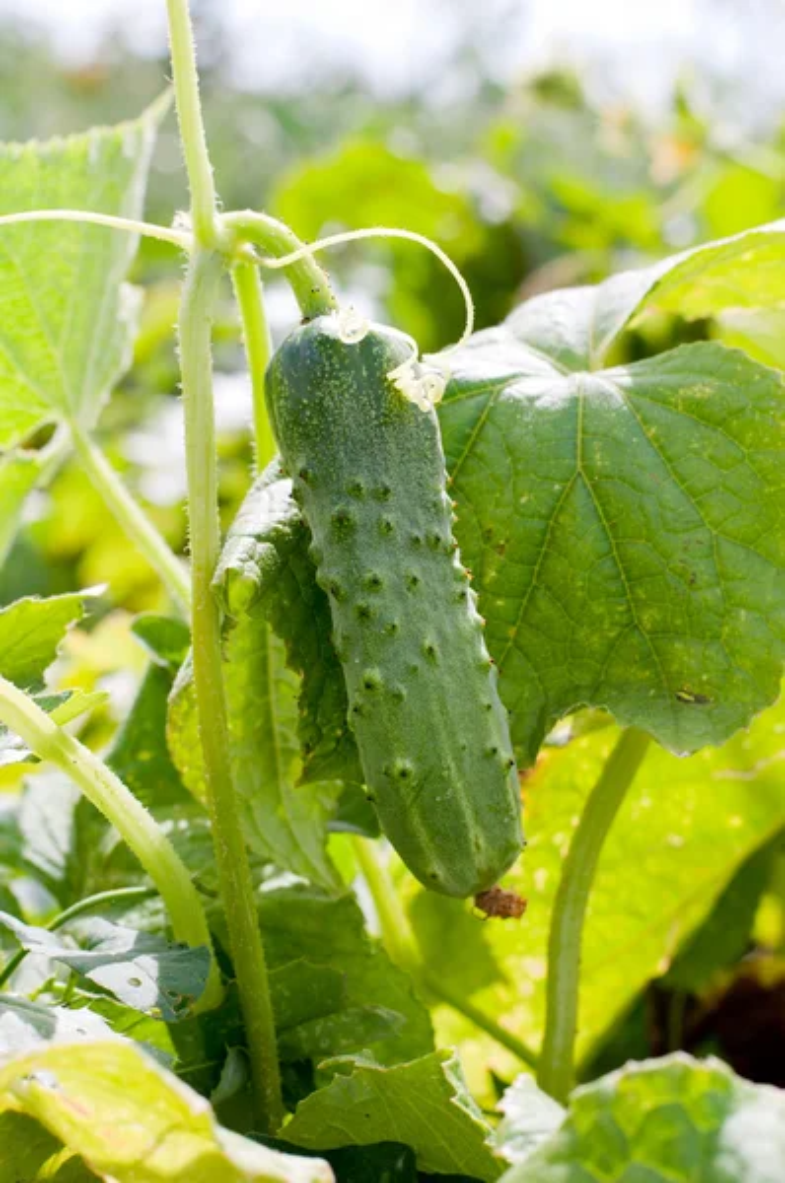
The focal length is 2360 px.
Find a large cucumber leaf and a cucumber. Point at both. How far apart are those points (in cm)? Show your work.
Large cucumber leaf: at (401, 1114), depth ≈ 44.8 cm
Cucumber: at (397, 604), depth ≈ 44.1 cm
Difference across the image ≈ 9.7 cm
Depth difference = 44.8 − 44.1 = 0.7 cm
Distance = √(difference across the image² + depth difference²) = √(9.7² + 0.7²) = 9.7 cm
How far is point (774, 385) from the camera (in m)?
0.50
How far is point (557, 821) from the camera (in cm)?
58.1
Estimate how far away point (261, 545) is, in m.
0.45
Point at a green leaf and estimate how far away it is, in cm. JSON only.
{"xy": [292, 616], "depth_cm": 46.2}
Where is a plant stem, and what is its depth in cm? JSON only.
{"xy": [215, 689], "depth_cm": 45.9}
